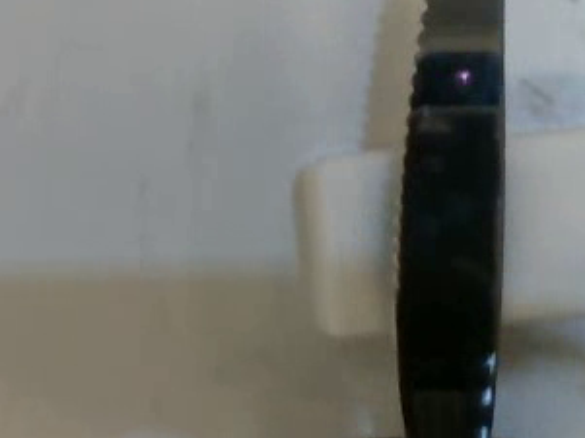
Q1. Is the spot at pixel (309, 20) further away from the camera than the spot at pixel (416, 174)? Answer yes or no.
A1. yes

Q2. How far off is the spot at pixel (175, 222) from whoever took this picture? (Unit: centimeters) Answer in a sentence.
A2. In this image, the depth of the spot at pixel (175, 222) is roughly 21.8 centimetres.

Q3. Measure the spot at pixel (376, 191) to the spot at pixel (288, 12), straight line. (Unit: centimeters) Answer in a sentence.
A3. The estimated distance from the spot at pixel (288, 12) to the spot at pixel (376, 191) is 3.8 centimetres.

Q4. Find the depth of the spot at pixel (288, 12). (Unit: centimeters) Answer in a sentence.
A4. The z-distance from the camera to the spot at pixel (288, 12) is 21.7 centimetres.

